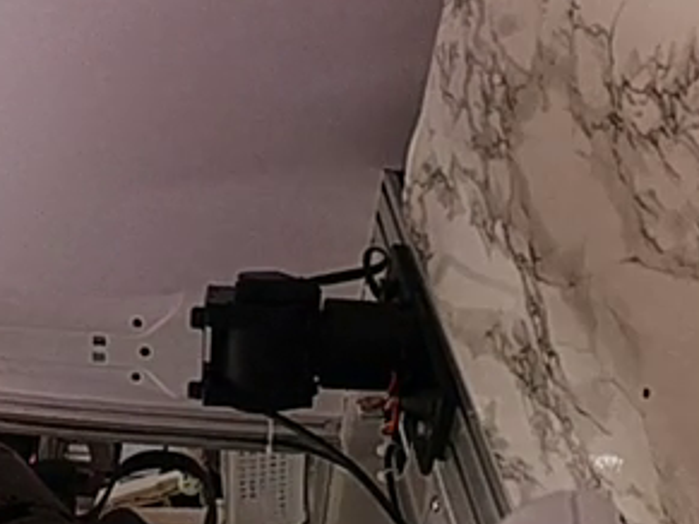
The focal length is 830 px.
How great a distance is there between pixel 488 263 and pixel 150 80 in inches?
14.47

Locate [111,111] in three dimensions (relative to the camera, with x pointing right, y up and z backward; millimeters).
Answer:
(-205, 125, -681)

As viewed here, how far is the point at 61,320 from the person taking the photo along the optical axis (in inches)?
19.26

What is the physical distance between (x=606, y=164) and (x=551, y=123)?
0.217 feet

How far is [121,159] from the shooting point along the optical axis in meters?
0.704

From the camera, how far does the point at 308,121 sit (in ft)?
2.296

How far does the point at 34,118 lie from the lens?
676mm

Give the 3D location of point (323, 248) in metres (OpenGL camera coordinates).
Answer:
(-0.024, 0.012, -0.762)

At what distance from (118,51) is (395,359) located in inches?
13.53

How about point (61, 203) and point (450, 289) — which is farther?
point (61, 203)

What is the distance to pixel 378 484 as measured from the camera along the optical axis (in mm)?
641

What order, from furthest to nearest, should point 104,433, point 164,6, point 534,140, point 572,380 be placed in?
point 104,433
point 164,6
point 534,140
point 572,380

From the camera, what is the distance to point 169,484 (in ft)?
4.537

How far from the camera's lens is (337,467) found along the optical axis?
881mm

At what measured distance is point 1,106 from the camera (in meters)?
0.669

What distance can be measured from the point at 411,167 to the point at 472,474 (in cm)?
27.4

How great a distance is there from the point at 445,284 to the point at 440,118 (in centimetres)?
12.1

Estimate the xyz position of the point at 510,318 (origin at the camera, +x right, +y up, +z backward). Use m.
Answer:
(0.079, -0.028, -0.400)

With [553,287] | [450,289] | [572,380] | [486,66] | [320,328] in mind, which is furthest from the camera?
[320,328]

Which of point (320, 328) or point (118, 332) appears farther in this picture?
point (320, 328)

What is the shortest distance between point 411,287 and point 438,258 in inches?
1.69

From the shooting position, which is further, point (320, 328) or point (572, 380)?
point (320, 328)

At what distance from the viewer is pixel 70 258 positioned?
0.744m
